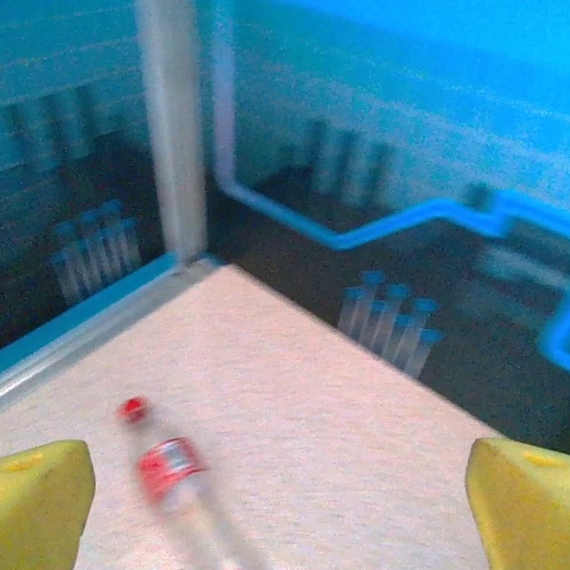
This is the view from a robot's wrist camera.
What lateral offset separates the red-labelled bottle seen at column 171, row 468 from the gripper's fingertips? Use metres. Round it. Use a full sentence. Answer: Relative to the jaws, the side-to-side position of the red-labelled bottle seen at column 171, row 468 is 0.10 metres left.
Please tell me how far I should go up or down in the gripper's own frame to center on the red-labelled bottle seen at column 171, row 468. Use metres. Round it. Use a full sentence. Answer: The gripper's vertical error to the red-labelled bottle seen at column 171, row 468, expressed in its own frame, is 0.29 metres down.
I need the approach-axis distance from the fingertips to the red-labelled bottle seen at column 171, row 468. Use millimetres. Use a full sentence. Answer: The approach depth from the fingertips to the red-labelled bottle seen at column 171, row 468 is about 264 millimetres.
